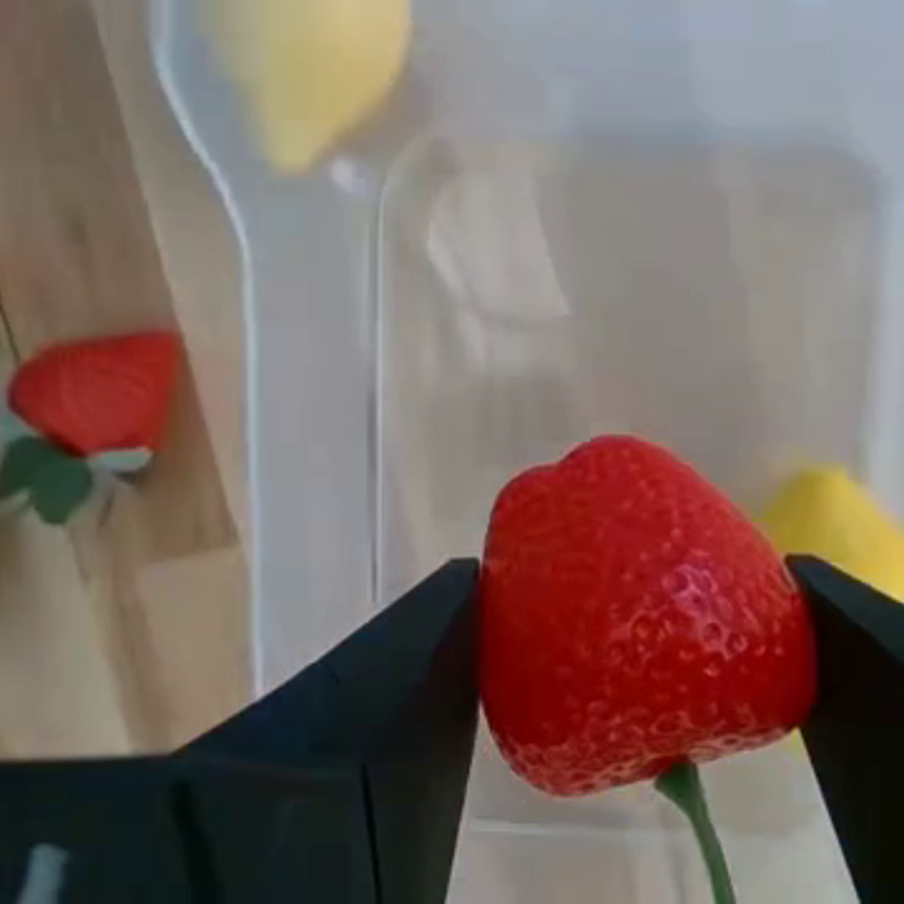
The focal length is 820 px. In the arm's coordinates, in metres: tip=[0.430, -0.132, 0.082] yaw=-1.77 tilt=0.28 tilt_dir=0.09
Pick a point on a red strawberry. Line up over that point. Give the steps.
Red strawberry: at (639, 616)
Spot straight below the gripper: (643, 590)
Offset right in the picture ≈ -0.001 m
Offset up in the picture ≈ 0.004 m
Picture right, in the arm's axes = (cos(yaw), sin(yaw)) = (cos(-1.77), sin(-1.77)) = (-0.198, -0.980)
Picture up, in the arm's axes = (-sin(yaw), cos(yaw)) = (0.980, -0.198)
Move = offset right · picture right + offset up · picture up = -0.001 · (-0.198, -0.980) + 0.004 · (0.980, -0.198) = (0.004, 0.000) m
Target = tip + move = (0.430, -0.132) + (0.004, 0.000) = (0.434, -0.132) m
Distance to move = √(0.004² + 0.000²) = 0.004 m
Already lined up (within 0.02 m)? 0.004 < 0.02, so yes
